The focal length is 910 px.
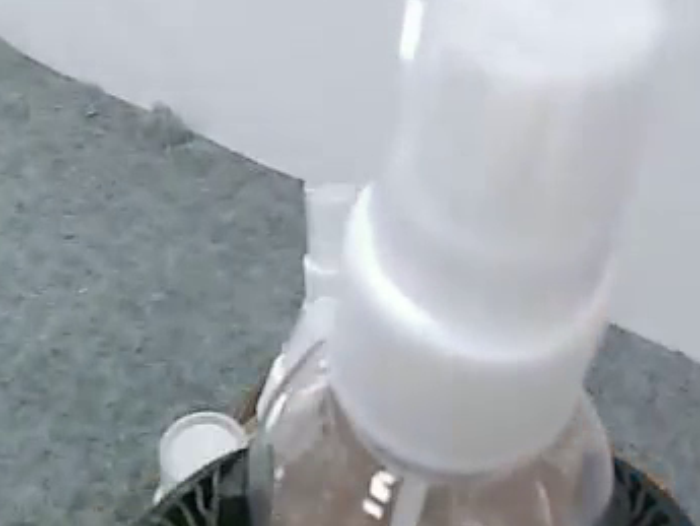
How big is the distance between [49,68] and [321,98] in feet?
0.703

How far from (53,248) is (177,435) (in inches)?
12.18

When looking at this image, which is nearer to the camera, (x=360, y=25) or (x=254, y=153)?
(x=360, y=25)

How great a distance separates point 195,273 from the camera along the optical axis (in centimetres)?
47.2

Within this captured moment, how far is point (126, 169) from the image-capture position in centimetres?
54.4

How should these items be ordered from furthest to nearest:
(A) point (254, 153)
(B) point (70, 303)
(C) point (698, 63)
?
(A) point (254, 153)
(B) point (70, 303)
(C) point (698, 63)

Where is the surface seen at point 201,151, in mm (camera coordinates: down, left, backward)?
(-67, 89, -568)

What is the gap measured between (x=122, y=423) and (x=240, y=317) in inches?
3.30

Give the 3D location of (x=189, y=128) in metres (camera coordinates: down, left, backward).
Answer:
(-0.083, 0.099, -0.587)

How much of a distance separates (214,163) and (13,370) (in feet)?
0.647

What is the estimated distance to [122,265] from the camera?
471 millimetres

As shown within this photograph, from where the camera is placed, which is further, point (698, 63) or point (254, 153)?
point (254, 153)

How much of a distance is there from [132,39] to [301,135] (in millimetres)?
128

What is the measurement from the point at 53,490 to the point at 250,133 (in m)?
0.272

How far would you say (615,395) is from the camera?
431 mm

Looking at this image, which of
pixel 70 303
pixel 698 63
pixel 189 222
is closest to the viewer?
pixel 698 63

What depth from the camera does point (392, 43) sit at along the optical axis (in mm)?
479

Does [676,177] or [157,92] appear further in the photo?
[157,92]

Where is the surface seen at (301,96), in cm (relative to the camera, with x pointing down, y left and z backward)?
(-9.5, 2.7, -53.1)

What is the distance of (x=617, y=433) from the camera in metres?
0.410

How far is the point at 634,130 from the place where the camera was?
414 millimetres

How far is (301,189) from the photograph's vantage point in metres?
0.544

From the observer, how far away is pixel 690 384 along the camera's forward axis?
17.36 inches
